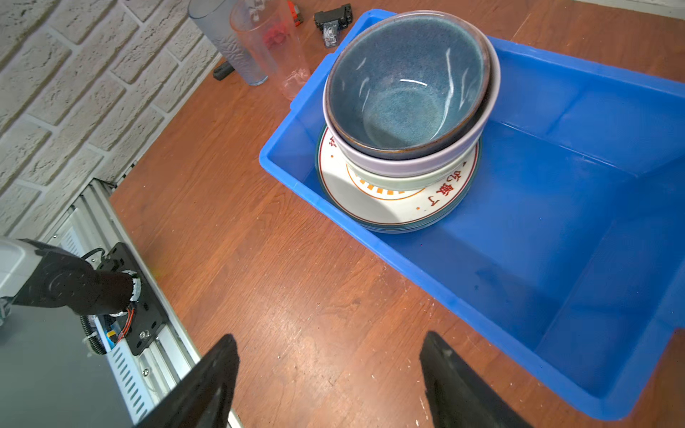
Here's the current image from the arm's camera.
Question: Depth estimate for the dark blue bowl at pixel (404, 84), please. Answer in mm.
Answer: 266

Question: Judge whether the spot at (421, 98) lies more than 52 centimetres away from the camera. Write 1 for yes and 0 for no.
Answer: 0

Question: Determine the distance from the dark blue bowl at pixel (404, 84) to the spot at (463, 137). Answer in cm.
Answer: 10.7

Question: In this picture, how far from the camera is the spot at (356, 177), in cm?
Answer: 32.5

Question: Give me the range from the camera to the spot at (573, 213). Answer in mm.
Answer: 263

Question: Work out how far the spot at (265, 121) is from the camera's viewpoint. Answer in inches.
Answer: 18.1

